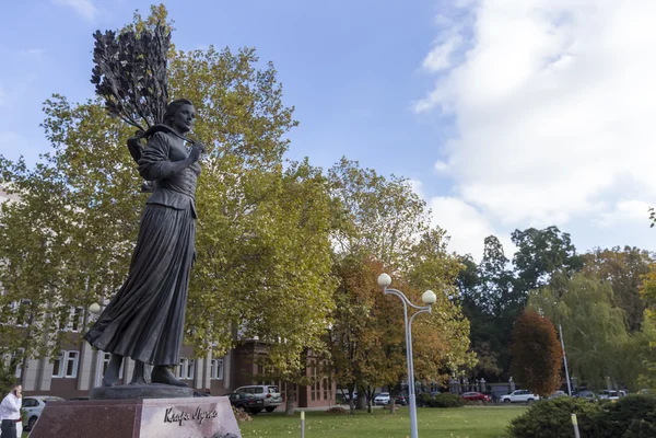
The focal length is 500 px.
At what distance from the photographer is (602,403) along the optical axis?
14156mm

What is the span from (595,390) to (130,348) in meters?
43.8

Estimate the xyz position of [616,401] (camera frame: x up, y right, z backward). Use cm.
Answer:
(-489, 775, -1352)

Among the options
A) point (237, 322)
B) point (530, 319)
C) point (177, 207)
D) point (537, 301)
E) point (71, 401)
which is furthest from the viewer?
point (537, 301)

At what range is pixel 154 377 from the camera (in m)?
5.11

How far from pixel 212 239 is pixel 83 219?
6580 millimetres

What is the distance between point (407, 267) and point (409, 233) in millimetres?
2588

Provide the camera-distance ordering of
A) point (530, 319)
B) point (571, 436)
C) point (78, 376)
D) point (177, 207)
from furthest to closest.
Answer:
point (530, 319), point (78, 376), point (571, 436), point (177, 207)

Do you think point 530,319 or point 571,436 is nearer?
point 571,436

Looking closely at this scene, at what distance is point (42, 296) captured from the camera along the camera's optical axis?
20.4m

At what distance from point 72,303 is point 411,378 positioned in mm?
13992

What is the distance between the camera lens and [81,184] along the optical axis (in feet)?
67.3

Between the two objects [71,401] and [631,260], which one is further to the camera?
[631,260]

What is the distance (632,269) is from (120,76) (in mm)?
57081

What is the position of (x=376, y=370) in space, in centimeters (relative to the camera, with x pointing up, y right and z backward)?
(-905, 291, -3003)

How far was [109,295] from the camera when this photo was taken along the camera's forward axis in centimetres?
2067

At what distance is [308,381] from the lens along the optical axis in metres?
29.7

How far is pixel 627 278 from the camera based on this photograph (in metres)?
51.5

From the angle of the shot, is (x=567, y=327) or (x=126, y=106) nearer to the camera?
(x=126, y=106)

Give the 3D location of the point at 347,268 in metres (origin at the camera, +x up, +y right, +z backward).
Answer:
(-3.14, 1.21, -31.72)

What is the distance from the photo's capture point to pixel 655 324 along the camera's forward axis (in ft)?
114

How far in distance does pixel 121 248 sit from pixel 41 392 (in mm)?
13619

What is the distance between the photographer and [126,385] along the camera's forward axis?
14.8ft
